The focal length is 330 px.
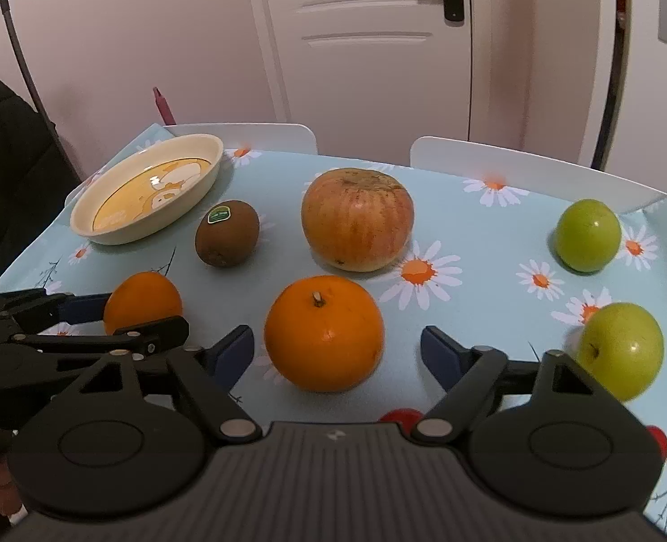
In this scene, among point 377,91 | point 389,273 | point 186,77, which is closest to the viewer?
point 389,273

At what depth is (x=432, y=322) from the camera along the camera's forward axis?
0.198m

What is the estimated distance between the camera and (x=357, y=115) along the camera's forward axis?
1.237 metres

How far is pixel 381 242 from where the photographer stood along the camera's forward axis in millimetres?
197

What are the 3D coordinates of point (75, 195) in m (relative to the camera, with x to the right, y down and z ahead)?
(-0.344, -0.094, 0.338)

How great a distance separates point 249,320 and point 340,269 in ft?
0.235

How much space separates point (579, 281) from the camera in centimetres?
19.6

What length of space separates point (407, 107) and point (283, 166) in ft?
3.174

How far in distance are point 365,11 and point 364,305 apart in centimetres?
117.6

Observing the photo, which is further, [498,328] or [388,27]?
[388,27]

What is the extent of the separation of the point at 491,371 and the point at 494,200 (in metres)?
0.228

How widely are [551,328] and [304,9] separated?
131.1 cm

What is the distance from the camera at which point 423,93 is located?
105.0 cm

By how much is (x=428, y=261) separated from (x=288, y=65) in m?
1.290

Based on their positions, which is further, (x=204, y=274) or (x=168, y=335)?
(x=204, y=274)

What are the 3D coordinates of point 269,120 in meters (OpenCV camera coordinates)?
(-0.283, -0.664, 1.363)

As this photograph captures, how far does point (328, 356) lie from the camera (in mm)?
148

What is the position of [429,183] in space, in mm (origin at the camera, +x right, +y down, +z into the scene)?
(89, -80, 294)

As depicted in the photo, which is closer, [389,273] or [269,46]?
[389,273]

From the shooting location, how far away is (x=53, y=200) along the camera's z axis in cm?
51.2

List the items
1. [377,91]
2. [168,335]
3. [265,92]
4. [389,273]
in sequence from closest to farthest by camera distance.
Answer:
[168,335] → [389,273] → [377,91] → [265,92]

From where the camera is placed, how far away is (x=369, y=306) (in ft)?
0.532

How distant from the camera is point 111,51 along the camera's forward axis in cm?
62.7
